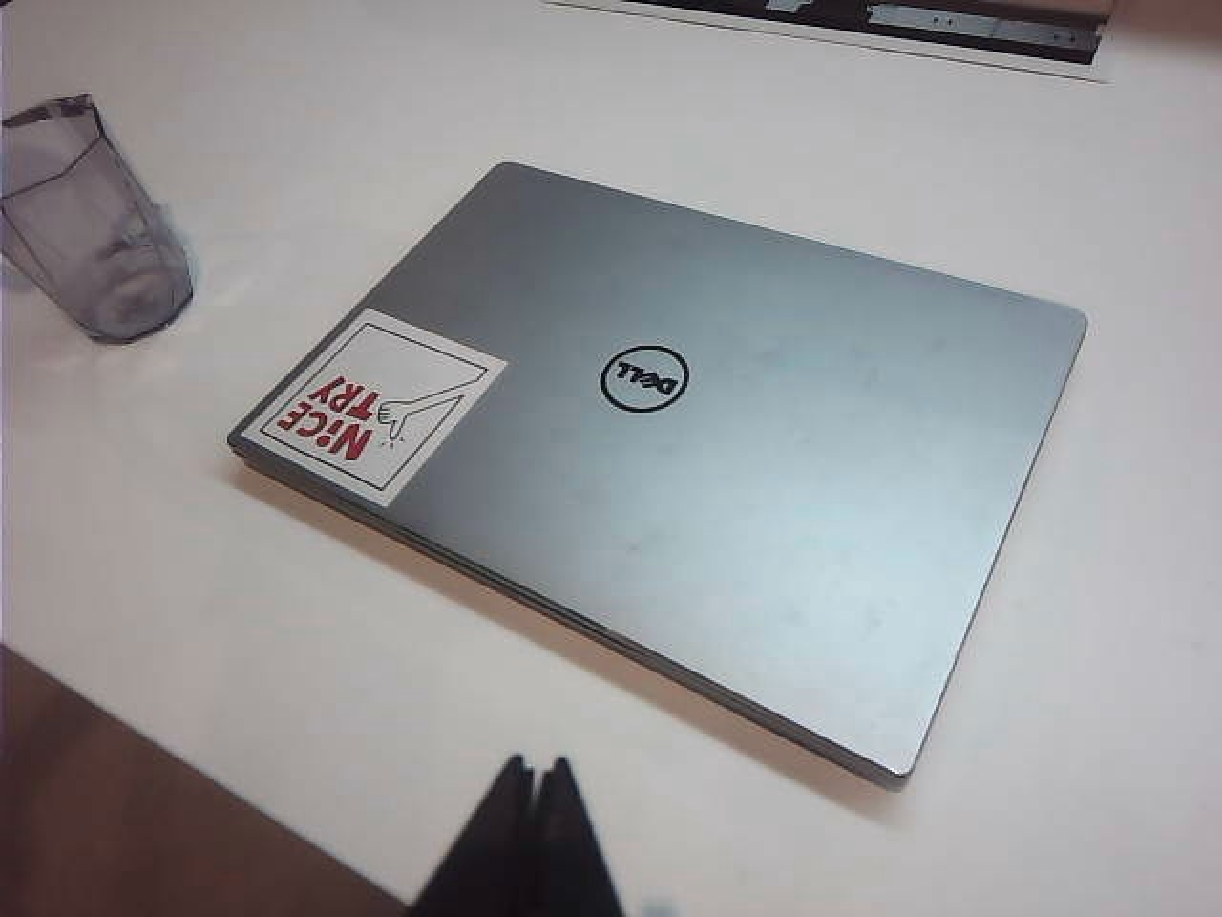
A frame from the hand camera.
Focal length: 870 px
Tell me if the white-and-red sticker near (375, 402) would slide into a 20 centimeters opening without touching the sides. yes
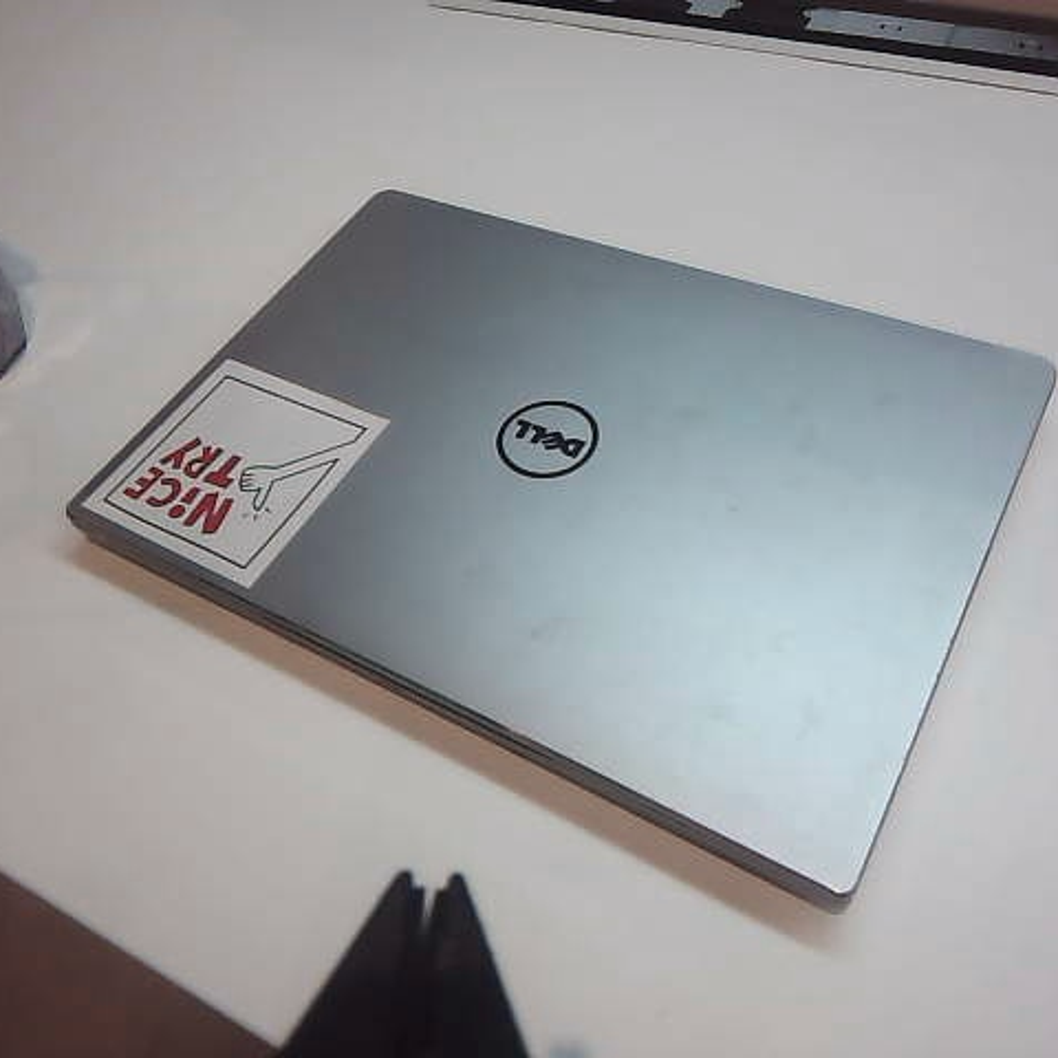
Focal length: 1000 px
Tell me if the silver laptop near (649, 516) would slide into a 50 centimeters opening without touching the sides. yes
